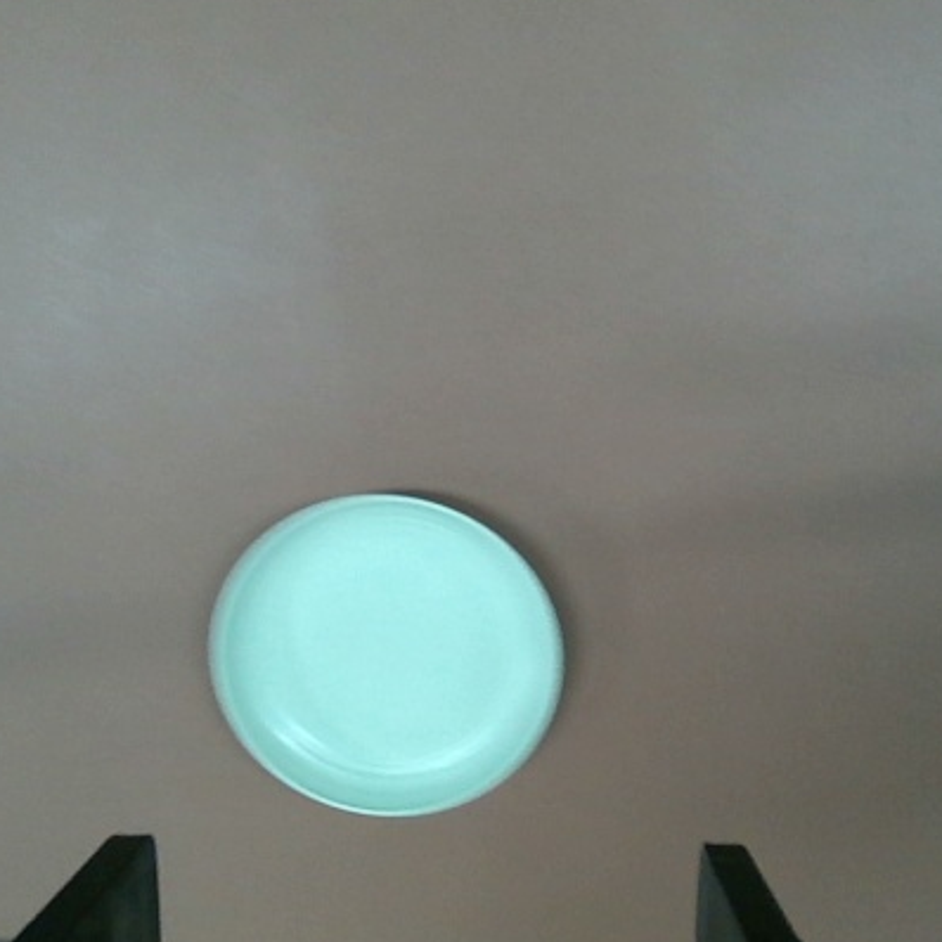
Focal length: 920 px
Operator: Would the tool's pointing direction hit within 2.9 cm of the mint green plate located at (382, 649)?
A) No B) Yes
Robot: A
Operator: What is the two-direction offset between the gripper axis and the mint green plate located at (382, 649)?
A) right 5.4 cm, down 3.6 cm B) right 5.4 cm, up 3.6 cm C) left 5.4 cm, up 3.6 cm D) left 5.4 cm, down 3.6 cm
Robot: D
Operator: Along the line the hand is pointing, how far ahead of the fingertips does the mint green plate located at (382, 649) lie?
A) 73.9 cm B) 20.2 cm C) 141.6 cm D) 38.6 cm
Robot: D
